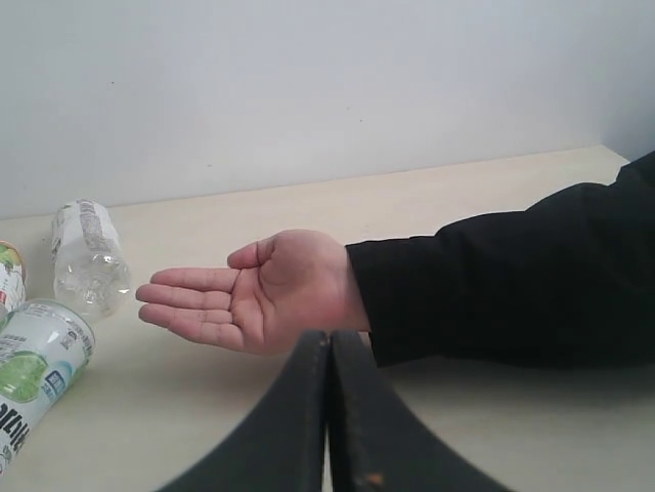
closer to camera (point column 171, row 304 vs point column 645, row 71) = point column 171, row 304
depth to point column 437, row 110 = 64.2cm
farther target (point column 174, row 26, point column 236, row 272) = point column 174, row 26
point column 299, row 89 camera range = 60.1cm
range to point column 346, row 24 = 56.9cm
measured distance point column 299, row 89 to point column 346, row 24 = 9.0cm
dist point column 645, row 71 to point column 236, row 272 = 61.6cm
